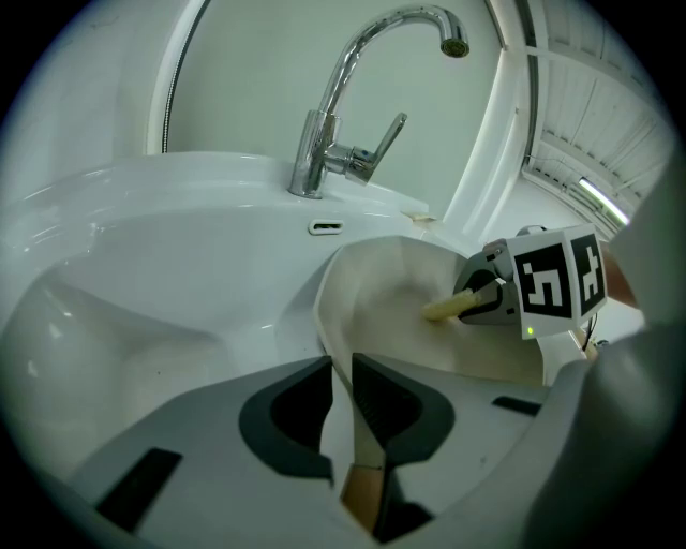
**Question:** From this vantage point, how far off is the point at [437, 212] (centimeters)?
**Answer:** 98.2 centimeters

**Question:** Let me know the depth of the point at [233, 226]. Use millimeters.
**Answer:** 124 millimeters

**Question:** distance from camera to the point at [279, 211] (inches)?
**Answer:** 5.8 inches

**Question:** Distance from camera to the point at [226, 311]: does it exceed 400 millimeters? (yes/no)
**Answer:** No

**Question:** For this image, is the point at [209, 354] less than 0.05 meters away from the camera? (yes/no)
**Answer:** No

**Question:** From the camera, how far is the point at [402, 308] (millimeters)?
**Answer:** 262 millimeters

